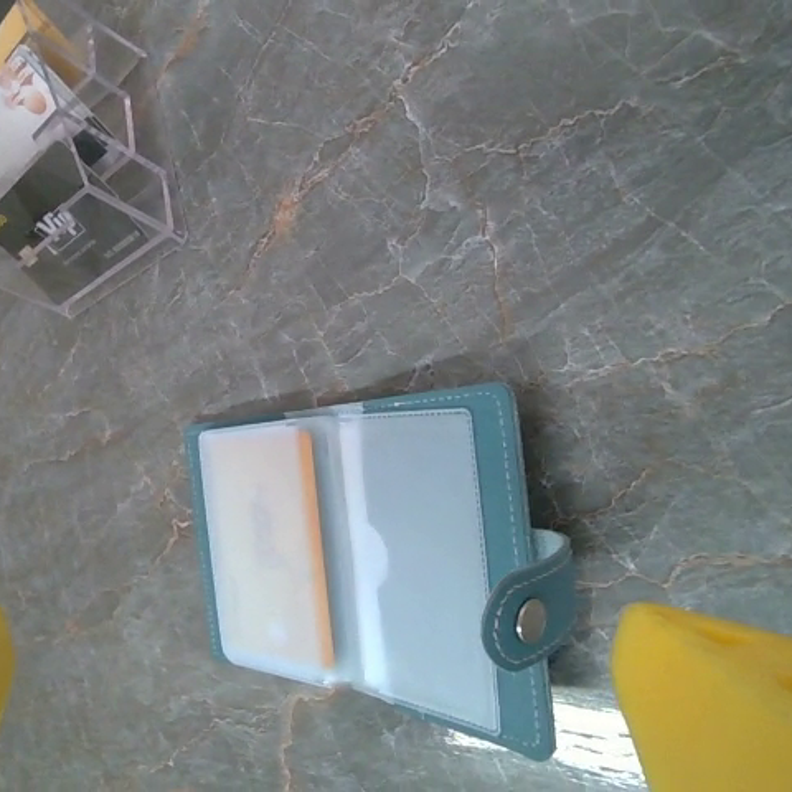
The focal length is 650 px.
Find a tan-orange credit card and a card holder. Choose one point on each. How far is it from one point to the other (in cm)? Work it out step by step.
Tan-orange credit card: at (259, 474), depth ≈ 24.5 cm
Card holder: at (446, 601), depth ≈ 20.2 cm
Gap in the image plane ≈ 7.1 cm
Depth gap = 24.5 − 20.2 = 4.3 cm
Total distance = √(gap in the image plane² + depth gap²) = √(7.1² + 4.3²) = 8.3 cm
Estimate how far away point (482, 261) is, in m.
0.200
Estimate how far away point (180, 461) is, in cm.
29.9
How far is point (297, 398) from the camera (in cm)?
25.2
